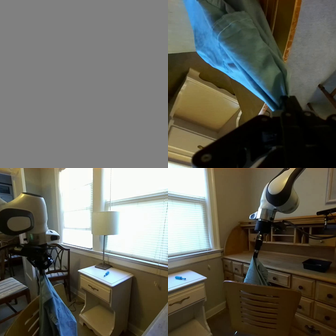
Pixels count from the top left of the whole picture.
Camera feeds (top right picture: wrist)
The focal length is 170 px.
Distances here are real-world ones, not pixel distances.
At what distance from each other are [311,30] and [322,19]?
0.291ft

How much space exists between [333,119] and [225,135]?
74 mm

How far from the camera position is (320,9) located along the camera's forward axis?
101.0 centimetres

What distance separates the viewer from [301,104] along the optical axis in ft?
4.606

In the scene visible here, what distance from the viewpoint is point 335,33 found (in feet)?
3.617

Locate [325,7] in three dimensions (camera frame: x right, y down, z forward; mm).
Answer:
(441, -455, 1008)

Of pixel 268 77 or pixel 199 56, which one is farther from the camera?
pixel 199 56

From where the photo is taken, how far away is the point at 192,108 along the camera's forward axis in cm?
119.0

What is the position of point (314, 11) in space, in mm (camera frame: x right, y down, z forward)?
(375, -433, 1014)

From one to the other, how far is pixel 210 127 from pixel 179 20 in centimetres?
88.7

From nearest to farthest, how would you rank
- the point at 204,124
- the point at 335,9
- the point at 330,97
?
1. the point at 335,9
2. the point at 330,97
3. the point at 204,124

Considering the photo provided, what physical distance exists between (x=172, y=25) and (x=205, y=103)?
0.662 m

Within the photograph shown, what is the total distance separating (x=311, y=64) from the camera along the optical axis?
1.209 m

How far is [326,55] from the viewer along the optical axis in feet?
3.871

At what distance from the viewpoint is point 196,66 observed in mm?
1142

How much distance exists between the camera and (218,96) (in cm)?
116.6
